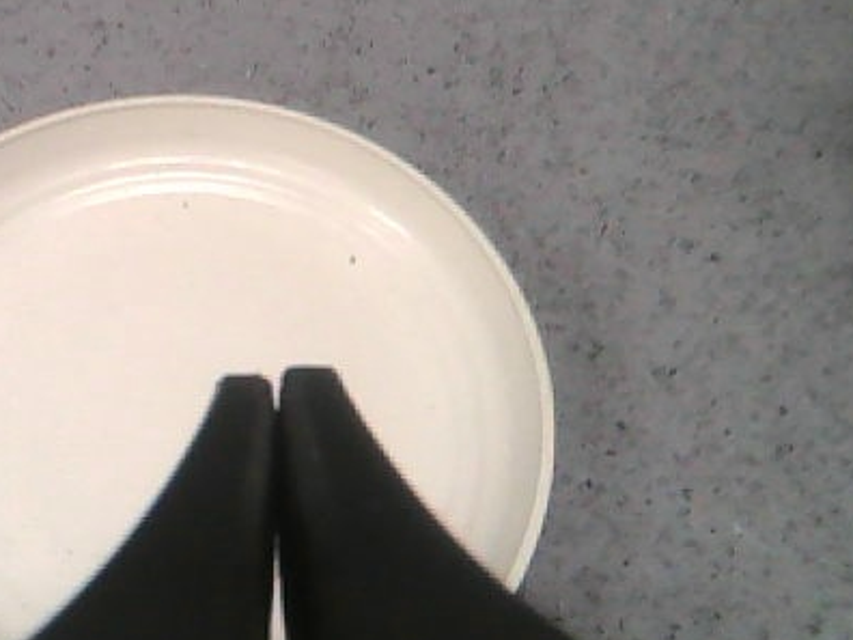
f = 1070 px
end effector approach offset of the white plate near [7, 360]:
16.7 centimeters.
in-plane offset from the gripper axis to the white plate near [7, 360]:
Left 7.2 centimeters; down 9.0 centimeters.
